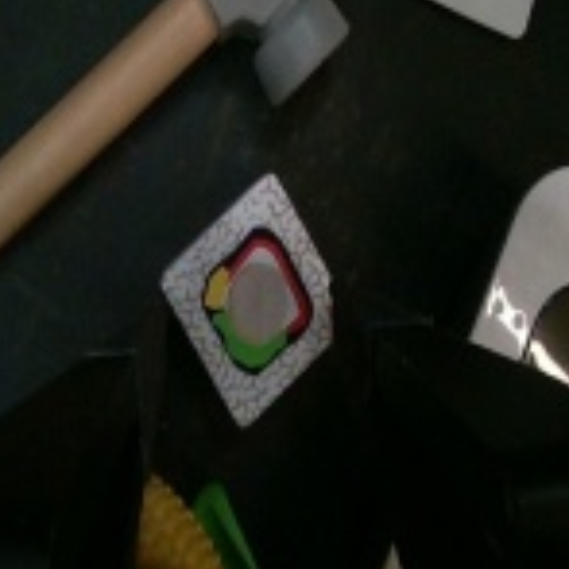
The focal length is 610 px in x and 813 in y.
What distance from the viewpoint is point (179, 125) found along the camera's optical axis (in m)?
0.166

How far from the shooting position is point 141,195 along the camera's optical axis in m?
0.166

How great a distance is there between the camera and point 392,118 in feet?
0.576

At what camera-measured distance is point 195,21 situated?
0.494 ft

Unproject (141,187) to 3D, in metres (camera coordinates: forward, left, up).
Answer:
(0.165, 0.040, 0.020)

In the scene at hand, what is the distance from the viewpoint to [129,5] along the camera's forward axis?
6.47 inches

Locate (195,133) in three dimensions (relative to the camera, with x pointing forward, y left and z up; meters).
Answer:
(0.167, 0.025, 0.032)

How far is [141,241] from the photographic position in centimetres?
16.6

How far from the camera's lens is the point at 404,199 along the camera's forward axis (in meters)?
0.177

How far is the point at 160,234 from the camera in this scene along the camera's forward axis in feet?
0.547

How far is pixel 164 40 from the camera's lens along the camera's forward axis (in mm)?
150
